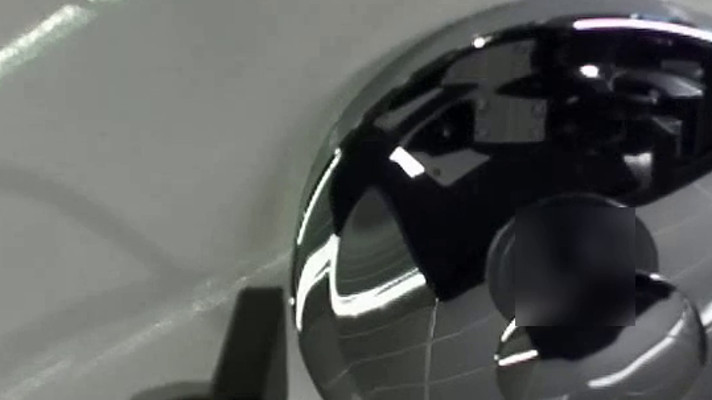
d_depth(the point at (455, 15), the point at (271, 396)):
2.7 inches
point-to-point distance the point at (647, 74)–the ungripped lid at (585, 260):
1.7 inches
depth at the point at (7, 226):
8.9 inches
